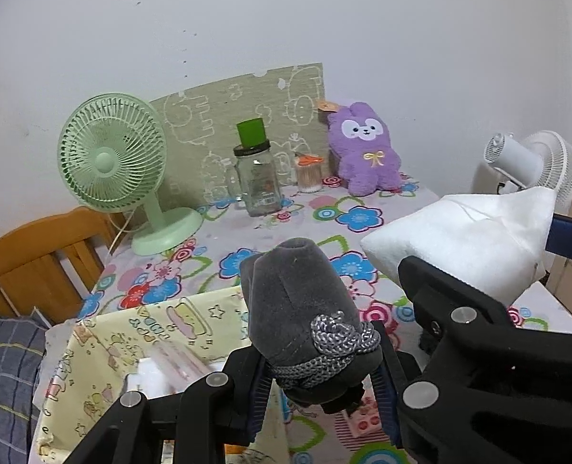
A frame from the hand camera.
Operator: What's the as-the-crow-flies distance from the grey drawstring pouch at 302,317 to the yellow fabric bin at 145,336?
Robot: about 239 mm
Operator: How far apart, point to point, are the spot at 134,213 and the spot at 205,203?
Robot: about 199 mm
Operator: Could you estimate how far the grey drawstring pouch at 302,317 is from the camera?
Robot: about 81 mm
Operator: Please tell me the depth of the yellow fabric bin at 145,336 as seen from the camera.
Robot: about 254 mm
Operator: In terms of distance from the camera, does the spot at 205,203 exceed the spot at 135,92?
Robot: yes
